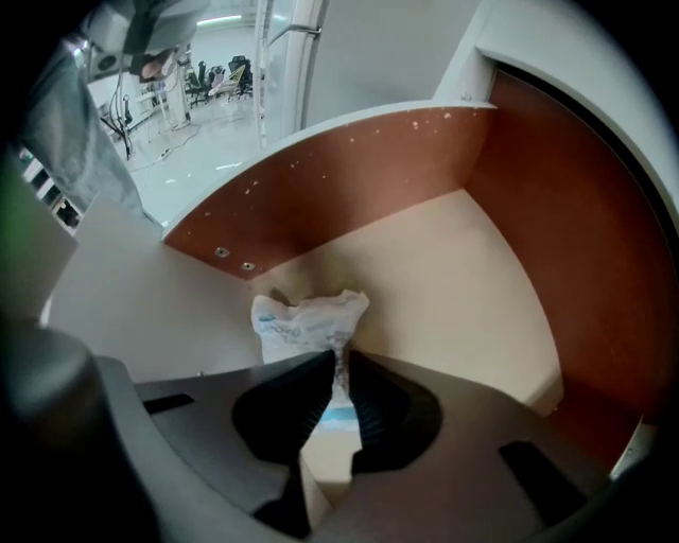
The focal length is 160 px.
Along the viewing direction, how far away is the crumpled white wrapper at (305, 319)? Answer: about 12.1 cm
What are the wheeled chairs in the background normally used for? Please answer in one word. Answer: Sitting
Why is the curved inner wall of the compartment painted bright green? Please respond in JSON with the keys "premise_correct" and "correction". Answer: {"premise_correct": false, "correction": "The curved inner wall is reddish-brown, not bright green."}
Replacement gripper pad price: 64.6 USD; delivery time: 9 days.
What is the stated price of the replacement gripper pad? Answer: The stated price of the replacement gripper pad is 64.6 USD.
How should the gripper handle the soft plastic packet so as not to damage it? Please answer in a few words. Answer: Grip gently; avoid tearing it.
